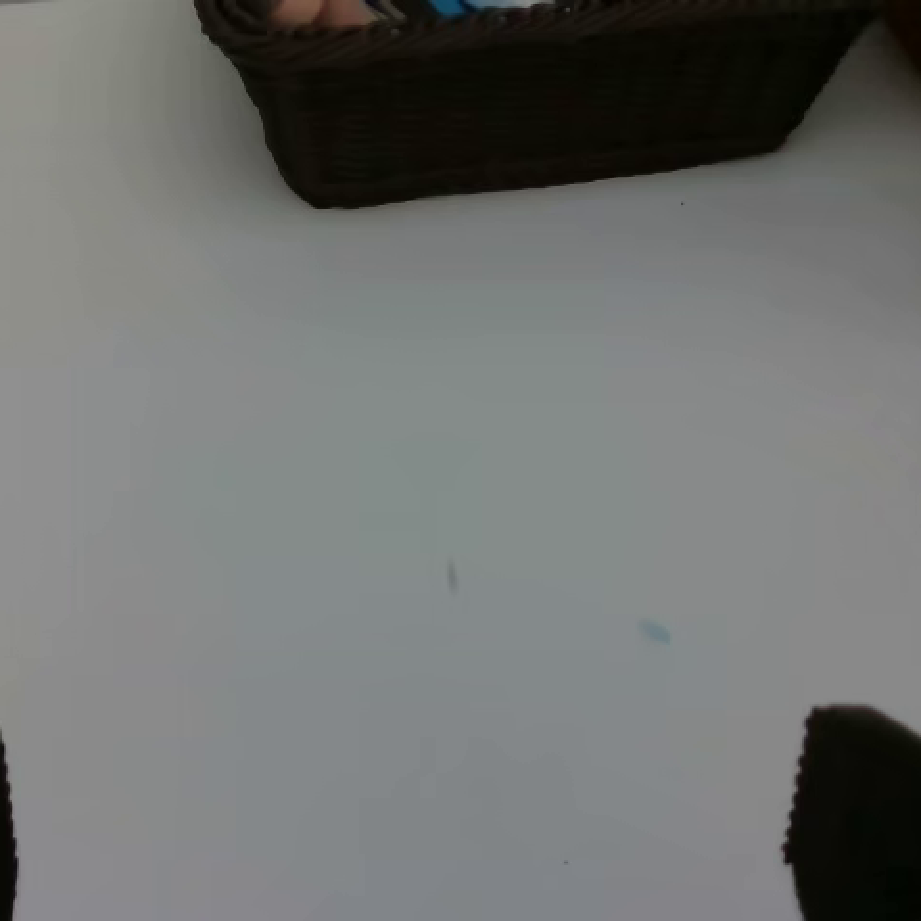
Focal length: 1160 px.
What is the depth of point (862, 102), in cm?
52.8
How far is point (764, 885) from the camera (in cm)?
32.8
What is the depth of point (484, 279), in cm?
46.5
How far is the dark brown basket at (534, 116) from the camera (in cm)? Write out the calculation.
Actual size ≈ 21.7 cm
Opposite edges: (254, 104), (810, 104)
Size in the image = 810 − 254 = 556 px
Distance = focal length × actual size / size in the image = 1160 × 21.7 / 556 = 45.3 cm
